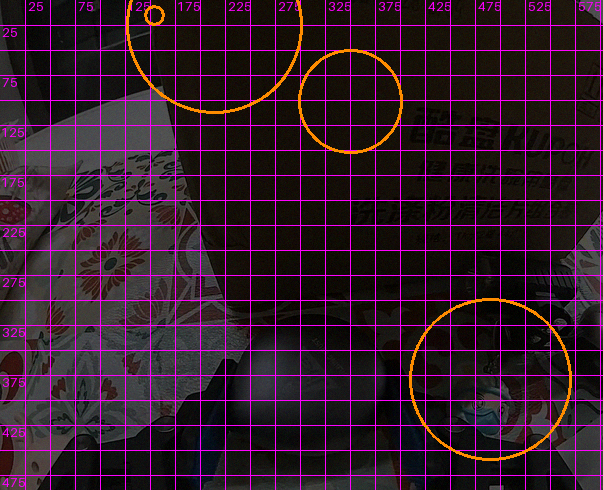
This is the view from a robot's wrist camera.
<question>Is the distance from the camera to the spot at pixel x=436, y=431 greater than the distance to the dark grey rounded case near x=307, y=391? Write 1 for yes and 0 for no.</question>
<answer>0</answer>
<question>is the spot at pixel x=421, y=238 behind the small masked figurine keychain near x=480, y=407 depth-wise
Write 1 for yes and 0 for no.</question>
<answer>1</answer>
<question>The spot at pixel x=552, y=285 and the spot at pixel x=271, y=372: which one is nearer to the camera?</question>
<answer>Of the two, the spot at pixel x=552, y=285 and the spot at pixel x=271, y=372, the one nearest the camera is the spot at pixel x=271, y=372.</answer>
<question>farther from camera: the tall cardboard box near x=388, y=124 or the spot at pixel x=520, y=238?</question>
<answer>Out of the tall cardboard box near x=388, y=124 and the spot at pixel x=520, y=238, the one further from the camera is the spot at pixel x=520, y=238.</answer>
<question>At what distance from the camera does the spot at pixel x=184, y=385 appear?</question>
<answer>The spot at pixel x=184, y=385 sits 11.4 centimetres from the camera.</answer>
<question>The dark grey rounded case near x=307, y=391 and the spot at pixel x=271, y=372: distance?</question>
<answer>As the crow flies, the dark grey rounded case near x=307, y=391 to the spot at pixel x=271, y=372 is 1.3 centimetres.</answer>
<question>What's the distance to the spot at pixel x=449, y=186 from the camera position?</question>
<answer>The distance between the lens and the spot at pixel x=449, y=186 is 9.8 centimetres.</answer>
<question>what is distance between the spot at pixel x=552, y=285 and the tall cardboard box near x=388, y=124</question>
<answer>The spot at pixel x=552, y=285 and the tall cardboard box near x=388, y=124 sit about 12.0 centimetres from each other.</answer>
